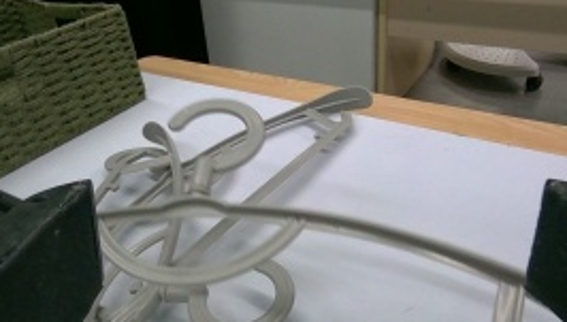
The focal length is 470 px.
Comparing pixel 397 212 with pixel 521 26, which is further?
pixel 521 26

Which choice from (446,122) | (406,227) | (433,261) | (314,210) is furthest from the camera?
(446,122)

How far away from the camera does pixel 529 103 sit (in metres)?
1.689

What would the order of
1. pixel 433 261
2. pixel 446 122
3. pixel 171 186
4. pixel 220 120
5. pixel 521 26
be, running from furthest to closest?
pixel 521 26, pixel 220 120, pixel 446 122, pixel 171 186, pixel 433 261

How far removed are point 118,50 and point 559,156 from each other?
47.9 centimetres

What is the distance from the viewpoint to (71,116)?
519mm

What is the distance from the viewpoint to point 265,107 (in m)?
0.545

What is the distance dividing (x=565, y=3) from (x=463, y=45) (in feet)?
2.162

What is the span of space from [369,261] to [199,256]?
0.122m

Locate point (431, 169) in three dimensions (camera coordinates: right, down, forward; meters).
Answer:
(0.130, 0.008, 0.410)

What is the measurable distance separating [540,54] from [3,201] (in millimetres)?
2179

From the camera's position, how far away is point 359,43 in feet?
5.193

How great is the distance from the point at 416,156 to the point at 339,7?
1233 millimetres

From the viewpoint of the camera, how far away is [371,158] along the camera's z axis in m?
0.432

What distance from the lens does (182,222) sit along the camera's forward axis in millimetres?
372

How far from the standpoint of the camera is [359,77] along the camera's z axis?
5.410 feet

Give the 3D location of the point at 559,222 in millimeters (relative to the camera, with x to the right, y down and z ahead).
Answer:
(52, 12, 88)

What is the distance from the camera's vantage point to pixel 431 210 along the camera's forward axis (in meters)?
0.365

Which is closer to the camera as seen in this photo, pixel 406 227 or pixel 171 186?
pixel 406 227

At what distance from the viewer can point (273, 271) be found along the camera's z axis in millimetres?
286

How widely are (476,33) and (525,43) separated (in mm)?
138

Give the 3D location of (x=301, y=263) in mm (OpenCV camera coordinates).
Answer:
(13, 73, 330)

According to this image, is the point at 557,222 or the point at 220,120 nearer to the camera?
the point at 557,222
